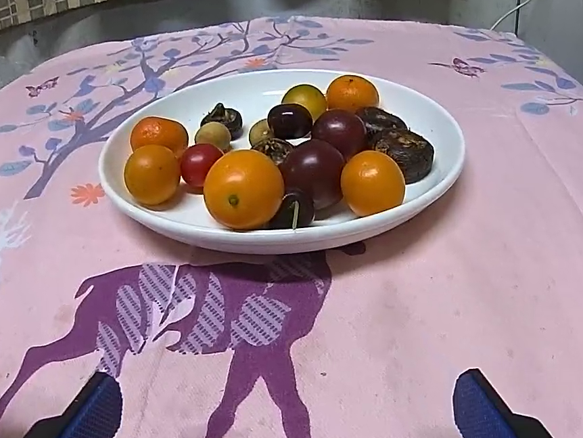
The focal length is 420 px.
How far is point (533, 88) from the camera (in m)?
0.380
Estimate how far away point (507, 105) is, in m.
0.352
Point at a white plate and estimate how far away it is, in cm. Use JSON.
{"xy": [231, 89], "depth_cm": 36.9}
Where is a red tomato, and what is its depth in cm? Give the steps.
Pixel: (197, 158)
Edges: (185, 181), (209, 143)
Size in pixels = √((209 - 185)² + (181 - 143)²) = 45 px
True size ≈ 2.9 cm
Distance from the camera = focal length · true size / size in pixels = 420 · 2.9 / 45 = 27.1 cm
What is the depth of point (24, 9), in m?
0.883
